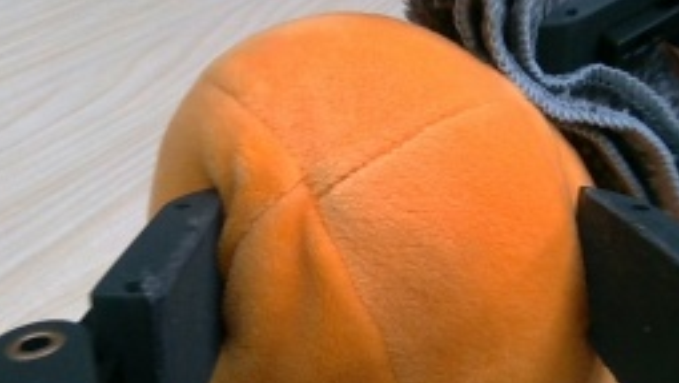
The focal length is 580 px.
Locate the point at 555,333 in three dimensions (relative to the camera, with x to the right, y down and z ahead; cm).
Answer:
(3.2, 2.1, 8.6)

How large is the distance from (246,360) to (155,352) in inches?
0.85

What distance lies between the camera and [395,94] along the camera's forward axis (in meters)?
0.09

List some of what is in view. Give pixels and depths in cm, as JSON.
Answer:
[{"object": "orange ball", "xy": [387, 269], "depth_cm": 8.0}]

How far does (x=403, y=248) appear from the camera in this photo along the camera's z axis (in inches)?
3.18

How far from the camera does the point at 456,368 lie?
0.08m

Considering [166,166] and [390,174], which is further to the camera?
[166,166]

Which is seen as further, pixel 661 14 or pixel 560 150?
pixel 661 14

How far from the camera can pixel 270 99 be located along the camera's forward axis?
92mm

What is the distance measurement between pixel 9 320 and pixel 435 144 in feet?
0.59

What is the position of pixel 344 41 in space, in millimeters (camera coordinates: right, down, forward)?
(1, -25, 96)

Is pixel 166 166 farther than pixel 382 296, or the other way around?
pixel 166 166

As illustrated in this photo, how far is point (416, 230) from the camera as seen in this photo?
0.267 feet

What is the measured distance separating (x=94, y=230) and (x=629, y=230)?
210 millimetres

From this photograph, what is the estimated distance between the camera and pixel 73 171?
260mm

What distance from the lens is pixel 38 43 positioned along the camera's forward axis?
0.34 metres

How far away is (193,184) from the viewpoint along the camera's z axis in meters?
0.10

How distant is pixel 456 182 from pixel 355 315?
0.95 inches
